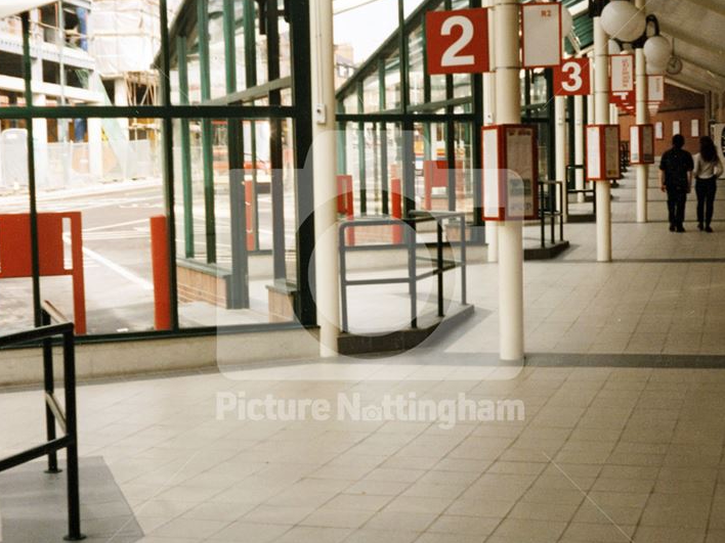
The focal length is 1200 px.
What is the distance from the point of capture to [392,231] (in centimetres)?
1747

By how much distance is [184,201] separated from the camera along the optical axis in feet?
34.6

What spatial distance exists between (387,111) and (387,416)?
9.84 meters

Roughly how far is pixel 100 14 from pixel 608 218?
348 inches

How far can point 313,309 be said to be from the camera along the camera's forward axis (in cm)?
1002

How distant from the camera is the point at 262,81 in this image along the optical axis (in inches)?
428

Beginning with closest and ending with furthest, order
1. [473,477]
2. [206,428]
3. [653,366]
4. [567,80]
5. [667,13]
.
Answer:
1. [473,477]
2. [206,428]
3. [653,366]
4. [567,80]
5. [667,13]

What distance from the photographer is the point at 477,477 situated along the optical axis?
6.17 m

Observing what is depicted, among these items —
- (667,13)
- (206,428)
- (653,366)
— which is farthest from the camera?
(667,13)

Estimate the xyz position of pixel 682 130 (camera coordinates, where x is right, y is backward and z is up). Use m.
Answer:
(17.21, -64.69, 7.60)

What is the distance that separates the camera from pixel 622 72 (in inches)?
670

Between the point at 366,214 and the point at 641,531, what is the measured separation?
1232cm

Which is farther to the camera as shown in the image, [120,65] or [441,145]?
[441,145]

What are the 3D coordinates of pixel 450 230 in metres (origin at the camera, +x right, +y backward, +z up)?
(1.30, -17.92, 0.61)

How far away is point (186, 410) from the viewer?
26.5 ft

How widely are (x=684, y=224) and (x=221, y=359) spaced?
1541cm

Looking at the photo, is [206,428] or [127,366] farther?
[127,366]

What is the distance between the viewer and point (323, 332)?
9960 mm

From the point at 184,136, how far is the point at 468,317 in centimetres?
338

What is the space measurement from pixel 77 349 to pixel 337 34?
8324mm

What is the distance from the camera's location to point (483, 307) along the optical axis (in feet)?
41.2

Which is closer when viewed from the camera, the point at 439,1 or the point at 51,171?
the point at 51,171

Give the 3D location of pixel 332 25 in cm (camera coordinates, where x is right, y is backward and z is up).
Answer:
(-25, -1002, 205)
